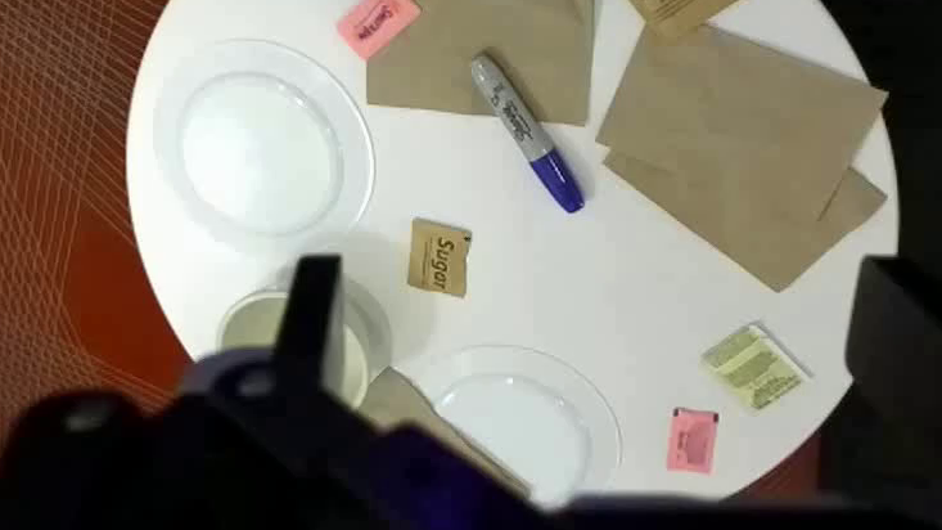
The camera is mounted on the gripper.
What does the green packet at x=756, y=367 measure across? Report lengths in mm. 68 millimeters
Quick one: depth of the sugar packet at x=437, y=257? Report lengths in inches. The sugar packet at x=437, y=257 sits about 30 inches away.
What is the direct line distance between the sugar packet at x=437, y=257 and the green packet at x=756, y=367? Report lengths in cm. My estimate is 26 centimeters.
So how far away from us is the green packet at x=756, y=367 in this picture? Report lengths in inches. Around 29 inches.
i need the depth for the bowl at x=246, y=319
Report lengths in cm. Close to 79 centimeters.
